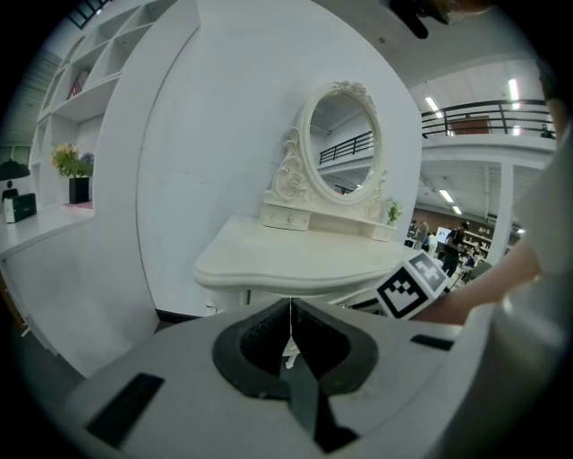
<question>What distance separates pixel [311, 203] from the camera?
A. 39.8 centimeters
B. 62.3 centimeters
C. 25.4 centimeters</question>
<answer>B</answer>
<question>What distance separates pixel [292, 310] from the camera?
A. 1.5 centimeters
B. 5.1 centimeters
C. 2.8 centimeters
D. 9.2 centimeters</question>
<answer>D</answer>
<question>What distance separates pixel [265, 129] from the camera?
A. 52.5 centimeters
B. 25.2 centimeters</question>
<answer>A</answer>
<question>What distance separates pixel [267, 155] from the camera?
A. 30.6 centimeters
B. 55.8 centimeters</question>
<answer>B</answer>
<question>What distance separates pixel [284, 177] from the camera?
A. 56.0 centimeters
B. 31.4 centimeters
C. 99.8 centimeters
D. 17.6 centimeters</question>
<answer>A</answer>
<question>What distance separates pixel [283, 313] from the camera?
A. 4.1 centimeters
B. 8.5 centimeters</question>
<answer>B</answer>
